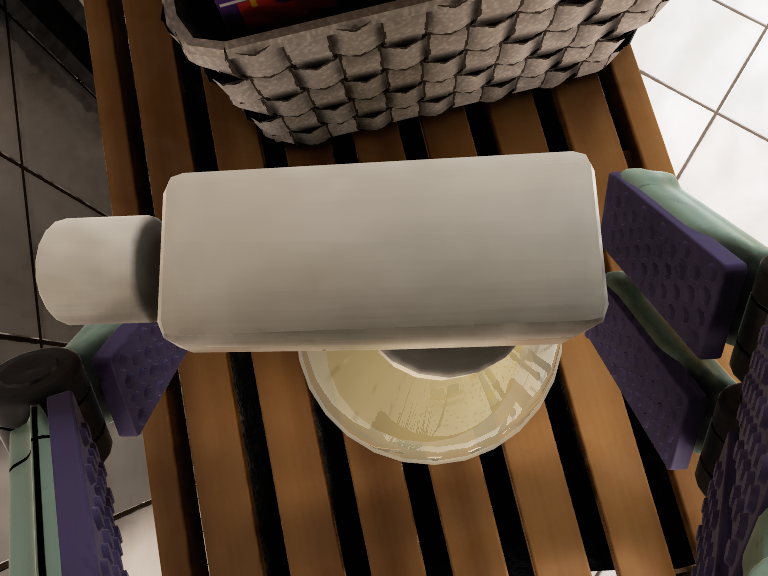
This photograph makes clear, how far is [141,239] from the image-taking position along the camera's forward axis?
3.08 inches

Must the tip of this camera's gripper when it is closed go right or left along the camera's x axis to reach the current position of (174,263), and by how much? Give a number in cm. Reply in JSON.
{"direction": "left", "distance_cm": 3.1}

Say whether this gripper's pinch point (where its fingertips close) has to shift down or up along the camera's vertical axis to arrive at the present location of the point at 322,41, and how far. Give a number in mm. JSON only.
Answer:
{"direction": "up", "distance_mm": 96}

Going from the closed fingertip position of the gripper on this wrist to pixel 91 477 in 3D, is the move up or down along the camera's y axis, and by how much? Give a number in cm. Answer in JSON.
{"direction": "down", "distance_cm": 2.6}

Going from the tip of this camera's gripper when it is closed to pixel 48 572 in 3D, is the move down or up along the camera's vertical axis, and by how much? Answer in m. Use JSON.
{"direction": "down", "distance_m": 0.031}

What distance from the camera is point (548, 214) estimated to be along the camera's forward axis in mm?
71

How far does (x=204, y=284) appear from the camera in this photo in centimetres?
7.2

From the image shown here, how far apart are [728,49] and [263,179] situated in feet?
4.059

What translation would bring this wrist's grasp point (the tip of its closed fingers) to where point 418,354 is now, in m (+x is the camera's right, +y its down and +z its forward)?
(0.002, 0.012, -0.033)

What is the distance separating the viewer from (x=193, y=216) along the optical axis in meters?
0.074

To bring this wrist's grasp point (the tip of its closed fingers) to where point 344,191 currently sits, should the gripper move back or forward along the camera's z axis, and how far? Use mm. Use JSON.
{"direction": "back", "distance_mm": 57}

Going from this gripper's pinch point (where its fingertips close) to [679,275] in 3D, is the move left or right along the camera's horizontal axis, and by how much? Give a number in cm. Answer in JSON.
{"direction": "right", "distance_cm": 4.7}

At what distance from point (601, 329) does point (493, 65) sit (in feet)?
0.631

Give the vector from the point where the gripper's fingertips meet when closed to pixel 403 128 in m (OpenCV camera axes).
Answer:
(0.021, -0.203, 0.585)

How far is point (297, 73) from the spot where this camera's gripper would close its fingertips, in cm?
15.0

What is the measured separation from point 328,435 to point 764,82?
39.23 inches

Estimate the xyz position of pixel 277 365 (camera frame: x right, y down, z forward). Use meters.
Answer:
(-0.058, 0.042, 0.302)

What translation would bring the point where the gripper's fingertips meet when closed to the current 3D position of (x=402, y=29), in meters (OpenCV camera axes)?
(0.003, -0.102, 0.092)

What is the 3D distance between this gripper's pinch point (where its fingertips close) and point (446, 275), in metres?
0.060

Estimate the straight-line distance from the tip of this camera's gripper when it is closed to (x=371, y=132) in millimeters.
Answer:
214
